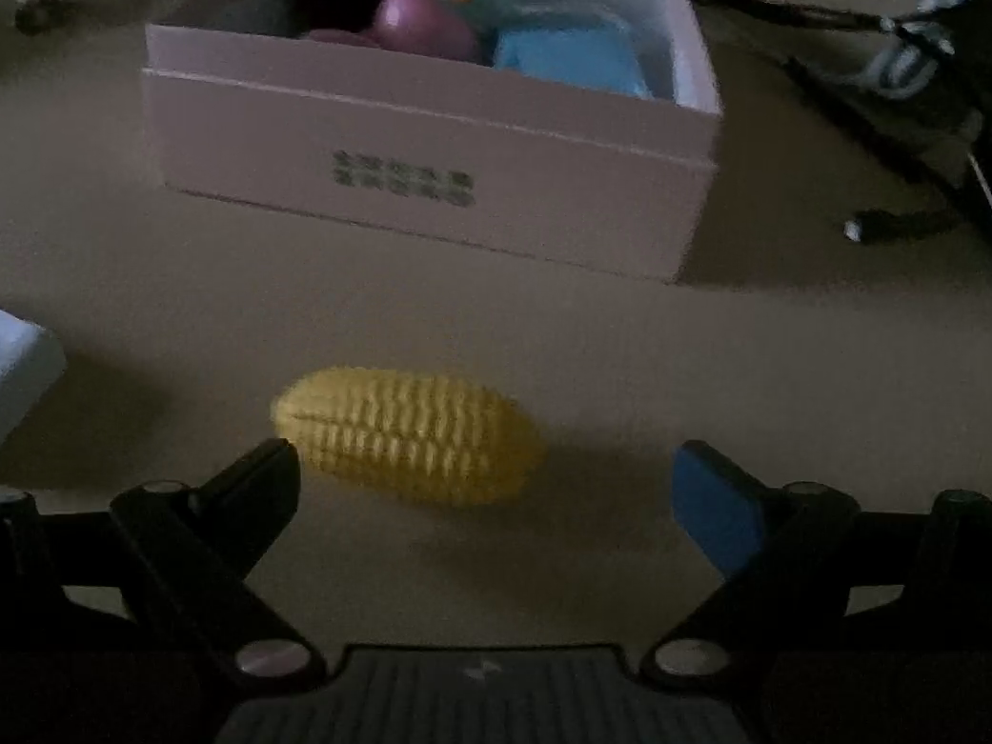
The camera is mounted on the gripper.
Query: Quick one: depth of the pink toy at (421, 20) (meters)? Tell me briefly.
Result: From where the picture was taken, the pink toy at (421, 20) is about 0.273 meters away.
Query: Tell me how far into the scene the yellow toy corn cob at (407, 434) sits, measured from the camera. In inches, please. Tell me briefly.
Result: The distance between the lens and the yellow toy corn cob at (407, 434) is 5.7 inches.
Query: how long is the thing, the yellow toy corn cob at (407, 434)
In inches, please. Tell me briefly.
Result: Measured along its longest side, the yellow toy corn cob at (407, 434) is about 2.6 inches.
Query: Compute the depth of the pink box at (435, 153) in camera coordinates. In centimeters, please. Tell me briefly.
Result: The z-distance from the camera to the pink box at (435, 153) is 22.4 centimeters.
